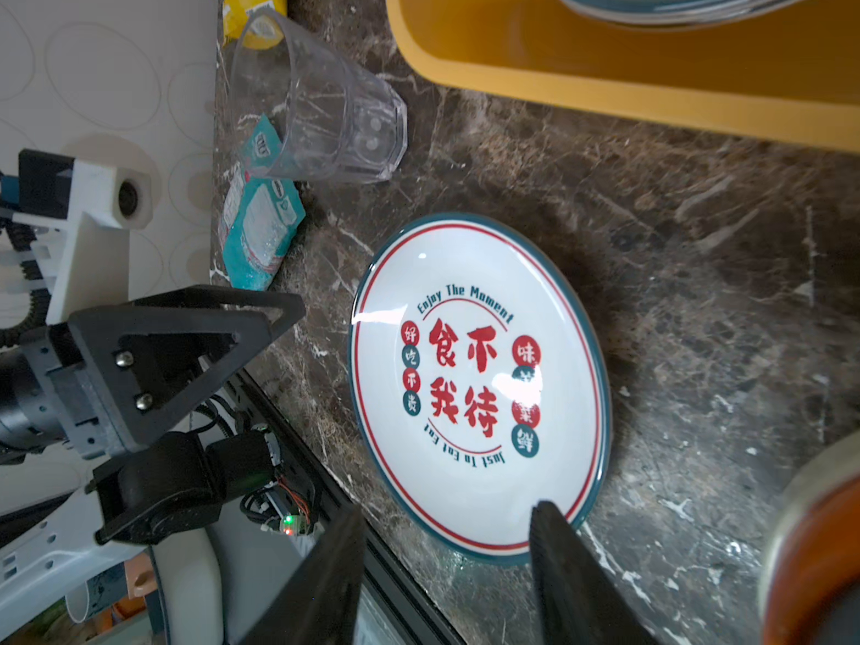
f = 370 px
Q1. I need the approach-axis distance from the fingertips to the yellow plastic bin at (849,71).
a: 3.0 cm b: 8.0 cm c: 13.2 cm d: 4.9 cm
A1. b

Q2. I need the approach-axis distance from the fingertips to the plate at (479,385).
a: 7.5 cm b: 12.9 cm
A2. b

Q3. Looking at the gripper, is the yellow plastic bin off to its left or its right?
a: right b: left
A3. a

